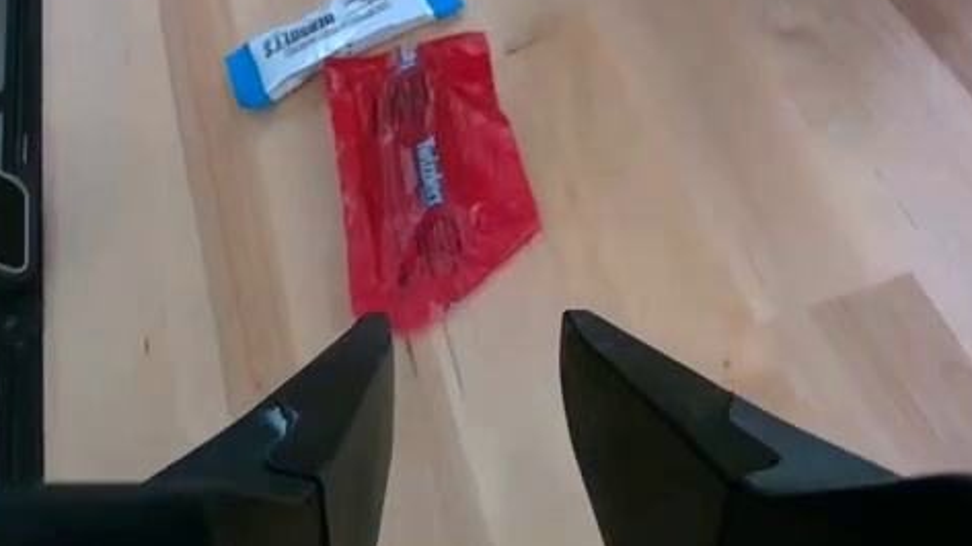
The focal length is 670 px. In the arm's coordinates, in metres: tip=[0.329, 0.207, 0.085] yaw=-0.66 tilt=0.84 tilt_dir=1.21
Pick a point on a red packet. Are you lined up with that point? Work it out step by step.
Red packet: pixel (432, 177)
Where the gripper would land if it went straight down: (570, 430)
Gap right in the picture ≈ -0.037 m
Gap up in the picture ≈ 0.082 m
Picture right, in the arm's axes = (cos(yaw), sin(yaw)) = (cos(-0.66), sin(-0.66)) = (0.790, -0.613)
Picture up, in the arm's axes = (-sin(yaw), cos(yaw)) = (0.613, 0.790)
Move = gap right · picture right + gap up · picture up = -0.037 · (0.790, -0.613) + 0.082 · (0.613, 0.790) = (0.021, 0.087) m
Goal = tip + move = (0.329, 0.207) + (0.021, 0.087) = (0.350, 0.294) m
Distance to move = √(0.021² + 0.087²) = 0.089 m
Lined up (within 0.02 m)? 0.089 ≥ 0.02, so no
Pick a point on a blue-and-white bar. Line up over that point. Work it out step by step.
Blue-and-white bar: pixel (346, 21)
Where the gripper would land if it went straight down: (570, 430)
Gap right in the picture ≈ -0.070 m
Gap up in the picture ≈ 0.152 m
Picture right, in the arm's axes = (cos(yaw), sin(yaw)) = (cos(-0.66), sin(-0.66)) = (0.790, -0.613)
Picture up, in the arm's axes = (-sin(yaw), cos(yaw)) = (0.613, 0.790)
Move = gap right · picture right + gap up · picture up = -0.070 · (0.790, -0.613) + 0.152 · (0.613, 0.790) = (0.038, 0.163) m
Goal = tip + move = (0.329, 0.207) + (0.038, 0.163) = (0.367, 0.370) m
Distance to move = √(0.038² + 0.163²) = 0.167 m
Already lined up (within 0.02 m)? 0.167 ≥ 0.02, so no
